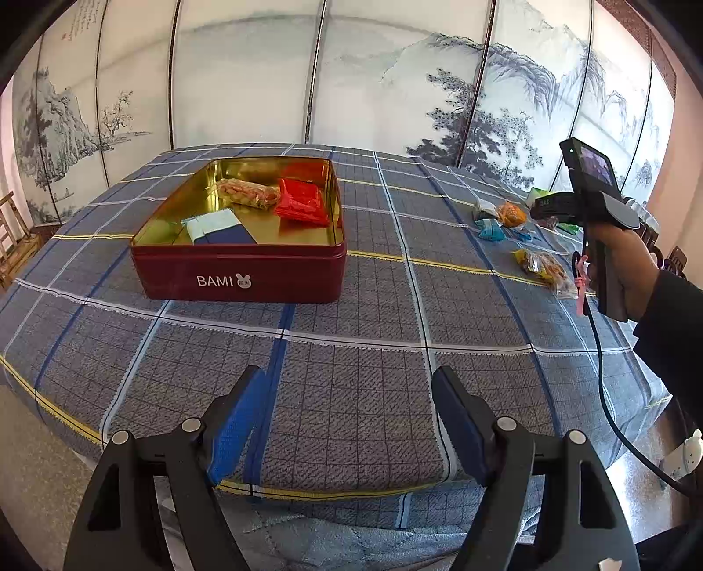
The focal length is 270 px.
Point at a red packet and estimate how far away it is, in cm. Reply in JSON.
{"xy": [302, 202], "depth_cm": 30.0}
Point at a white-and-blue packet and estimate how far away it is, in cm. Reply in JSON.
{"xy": [219, 228], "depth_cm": 24.3}
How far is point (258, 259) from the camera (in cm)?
17.6
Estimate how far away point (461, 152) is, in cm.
75.0
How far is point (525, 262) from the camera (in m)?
0.295
